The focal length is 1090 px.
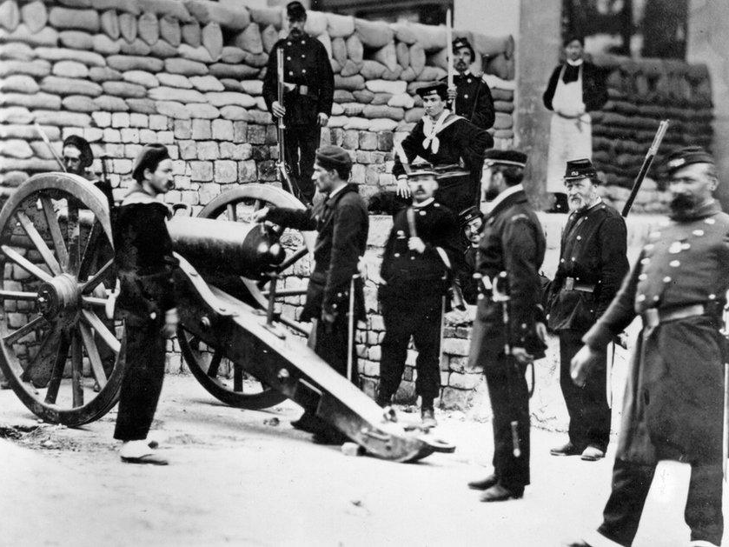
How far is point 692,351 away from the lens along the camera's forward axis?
4067 millimetres

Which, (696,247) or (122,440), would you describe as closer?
(696,247)

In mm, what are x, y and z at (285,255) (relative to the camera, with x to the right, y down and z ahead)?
(-377, -87, 5206)

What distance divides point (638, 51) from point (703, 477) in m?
2.32

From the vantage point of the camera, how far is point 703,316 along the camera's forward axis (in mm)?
4067

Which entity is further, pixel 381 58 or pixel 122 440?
pixel 381 58

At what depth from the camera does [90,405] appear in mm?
5171

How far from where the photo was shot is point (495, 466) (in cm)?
453

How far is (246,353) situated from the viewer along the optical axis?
5119mm

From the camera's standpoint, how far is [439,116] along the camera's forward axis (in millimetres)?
5396

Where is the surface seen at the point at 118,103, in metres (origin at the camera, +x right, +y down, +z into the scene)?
(-1.25, -0.87, 5.55)

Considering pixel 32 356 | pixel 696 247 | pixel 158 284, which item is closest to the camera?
pixel 696 247

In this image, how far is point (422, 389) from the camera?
5.03 metres

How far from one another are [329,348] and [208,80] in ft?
5.62

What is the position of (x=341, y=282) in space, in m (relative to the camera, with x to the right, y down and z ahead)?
(-0.10, 0.04, 5.01)

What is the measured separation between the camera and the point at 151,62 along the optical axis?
5.70m

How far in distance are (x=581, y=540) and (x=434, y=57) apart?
10.0ft

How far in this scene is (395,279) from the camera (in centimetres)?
495

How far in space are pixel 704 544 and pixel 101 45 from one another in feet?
12.1

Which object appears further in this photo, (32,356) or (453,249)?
(32,356)

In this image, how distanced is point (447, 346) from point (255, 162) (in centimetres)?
150

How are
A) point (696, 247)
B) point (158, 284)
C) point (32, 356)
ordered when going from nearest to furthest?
point (696, 247) < point (158, 284) < point (32, 356)

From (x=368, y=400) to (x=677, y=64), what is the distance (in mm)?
2285
